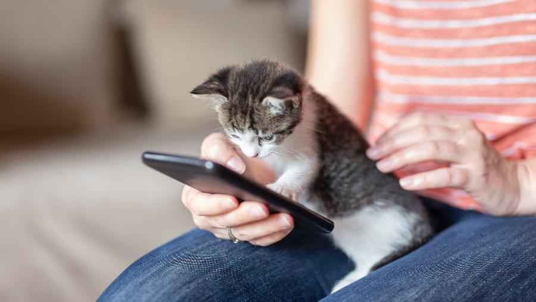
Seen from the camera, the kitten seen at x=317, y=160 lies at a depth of 0.538 metres.
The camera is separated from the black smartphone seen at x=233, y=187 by 0.431 metres.
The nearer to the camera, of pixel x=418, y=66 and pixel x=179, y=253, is pixel x=179, y=253.
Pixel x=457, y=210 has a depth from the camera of 0.564 metres.
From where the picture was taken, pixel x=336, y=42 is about 0.655 metres away.
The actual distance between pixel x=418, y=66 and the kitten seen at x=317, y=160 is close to 0.125 metres.
